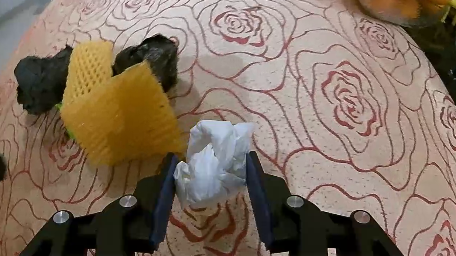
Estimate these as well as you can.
How distant is the black plastic bag at pixel [159, 50] from the white plastic bag at pixel [212, 173]?
Options: 101.4 cm | 47.5 cm | 22.2 cm | 10.4 cm
10.4 cm
Does the white plastic bag at pixel [212, 173] measure wider than 4 cm across?
Options: No | Yes
No
Tell me the actual length of the white plastic bag at pixel [212, 173].
Options: 20.9 cm | 9.5 cm | 4.3 cm
4.3 cm
